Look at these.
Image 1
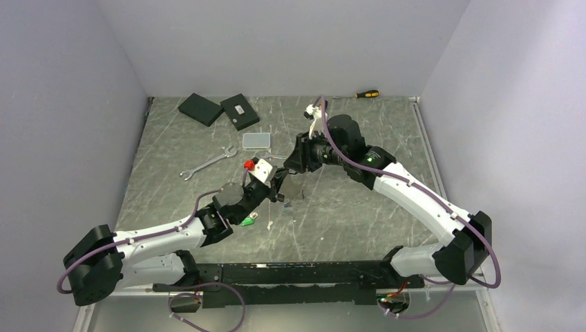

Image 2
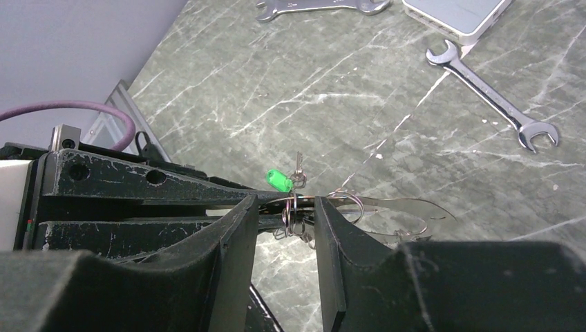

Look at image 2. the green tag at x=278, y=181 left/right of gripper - Left
